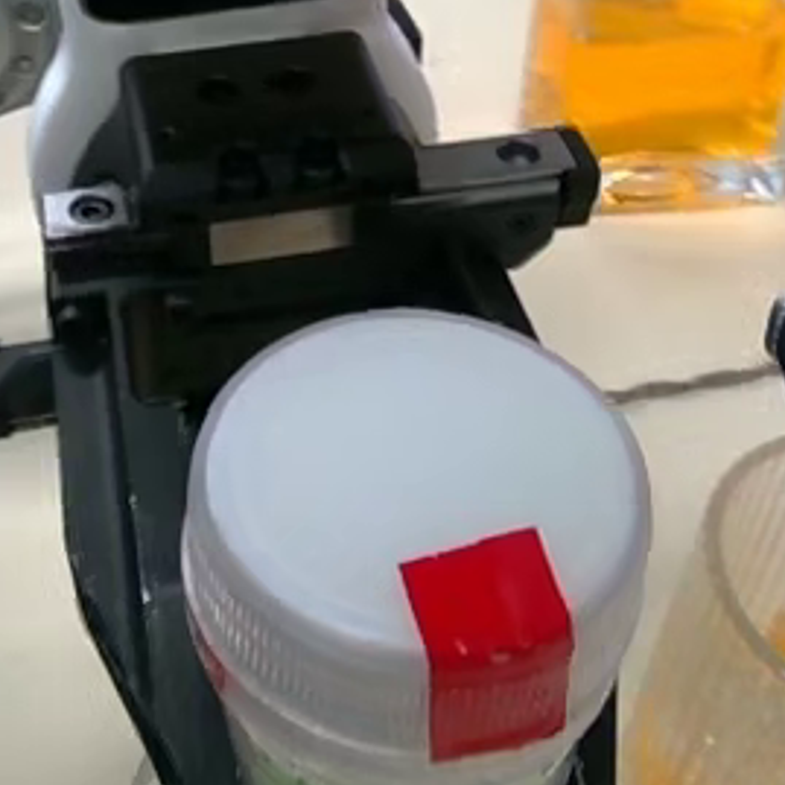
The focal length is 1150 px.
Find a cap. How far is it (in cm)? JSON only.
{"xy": [421, 517], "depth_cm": 8.5}
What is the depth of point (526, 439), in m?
0.091
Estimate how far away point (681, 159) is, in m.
0.414
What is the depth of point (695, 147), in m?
0.411
